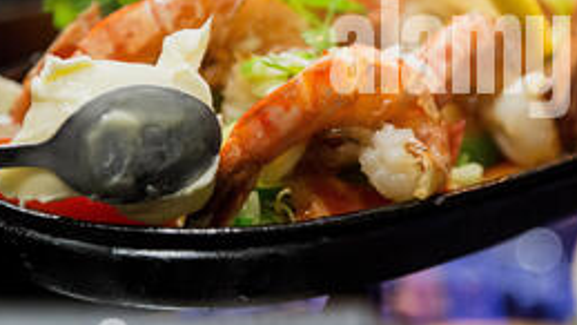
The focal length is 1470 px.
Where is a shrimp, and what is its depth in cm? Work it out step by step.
Pixel: (186, 12)
Edge pixels: (30, 72), (290, 10)
Size in pixels = sqrt((290 - 30)^2 + (72 - 10)^2) = 267 px
Physical size: about 7.6 cm
Depth = focal length * physical size / size in pixels = 1470 * 7.6 / 267 = 41.8 cm
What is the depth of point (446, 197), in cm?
38.4
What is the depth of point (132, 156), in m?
0.343
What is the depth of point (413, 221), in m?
0.381
